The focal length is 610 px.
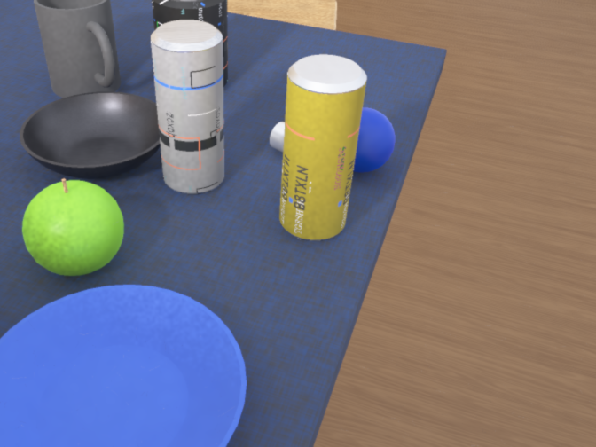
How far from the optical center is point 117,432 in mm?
335

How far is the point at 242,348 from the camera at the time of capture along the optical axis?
39.2cm

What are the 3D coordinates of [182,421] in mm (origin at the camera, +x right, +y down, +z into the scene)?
(-66, 113, 343)

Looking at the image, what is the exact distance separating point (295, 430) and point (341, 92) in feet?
0.686

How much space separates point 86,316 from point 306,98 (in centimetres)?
20.0

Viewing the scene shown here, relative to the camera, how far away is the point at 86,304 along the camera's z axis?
38.4 centimetres

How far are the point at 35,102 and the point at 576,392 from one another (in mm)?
1321

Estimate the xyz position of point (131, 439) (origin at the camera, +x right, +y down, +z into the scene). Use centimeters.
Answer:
(-9.2, 12.0, 33.2)

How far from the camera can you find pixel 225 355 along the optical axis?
36.2 cm

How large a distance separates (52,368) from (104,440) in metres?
0.061

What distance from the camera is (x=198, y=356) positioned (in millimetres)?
371

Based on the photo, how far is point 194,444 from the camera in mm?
323

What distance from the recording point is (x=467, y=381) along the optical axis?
1432 millimetres

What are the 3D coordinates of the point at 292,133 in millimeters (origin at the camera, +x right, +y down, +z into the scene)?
(-4, -62, 423)

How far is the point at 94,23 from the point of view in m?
0.574

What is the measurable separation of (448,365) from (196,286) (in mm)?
1154

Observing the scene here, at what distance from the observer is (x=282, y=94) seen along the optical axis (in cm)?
66.1

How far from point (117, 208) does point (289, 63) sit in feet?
1.209
